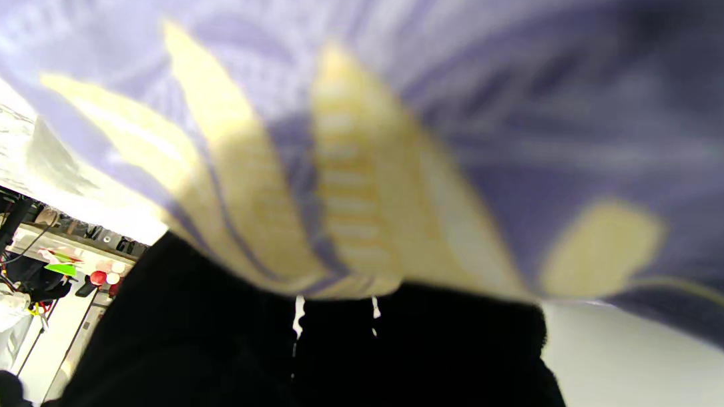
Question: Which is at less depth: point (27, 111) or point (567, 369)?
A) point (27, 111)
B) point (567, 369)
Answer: A

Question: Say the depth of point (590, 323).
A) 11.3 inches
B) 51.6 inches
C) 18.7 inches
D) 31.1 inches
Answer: C

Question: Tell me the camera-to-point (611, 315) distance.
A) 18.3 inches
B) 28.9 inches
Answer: A

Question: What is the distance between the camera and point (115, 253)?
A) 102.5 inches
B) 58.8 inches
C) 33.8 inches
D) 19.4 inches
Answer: B

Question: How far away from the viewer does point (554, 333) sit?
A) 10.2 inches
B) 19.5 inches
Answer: B

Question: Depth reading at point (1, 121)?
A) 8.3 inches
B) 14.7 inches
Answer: B

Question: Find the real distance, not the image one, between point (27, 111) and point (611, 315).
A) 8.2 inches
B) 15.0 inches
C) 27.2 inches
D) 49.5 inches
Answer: C

